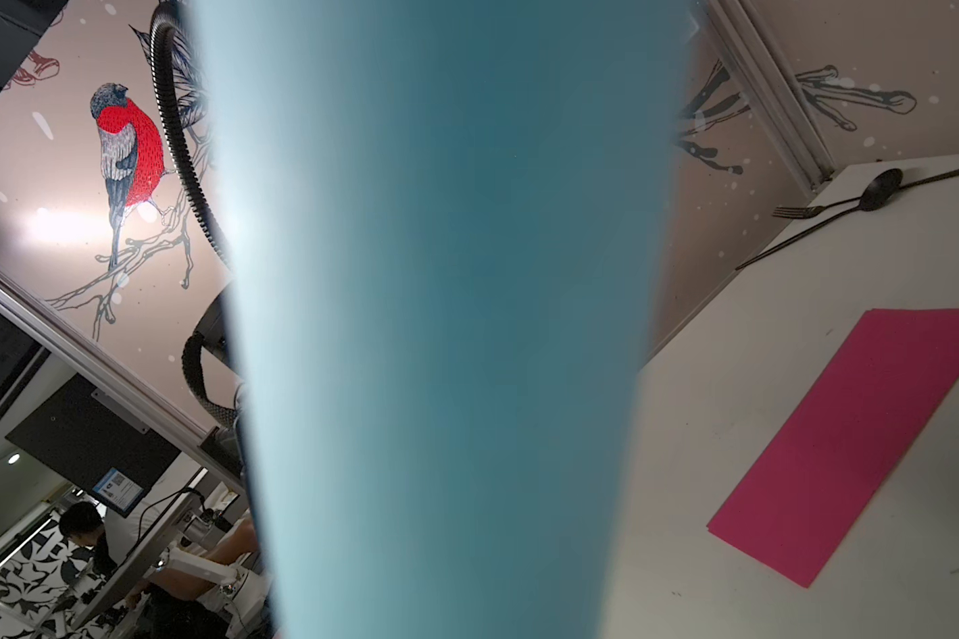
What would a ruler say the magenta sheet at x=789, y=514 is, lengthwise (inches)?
11.7 in
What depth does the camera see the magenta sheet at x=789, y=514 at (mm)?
433 mm
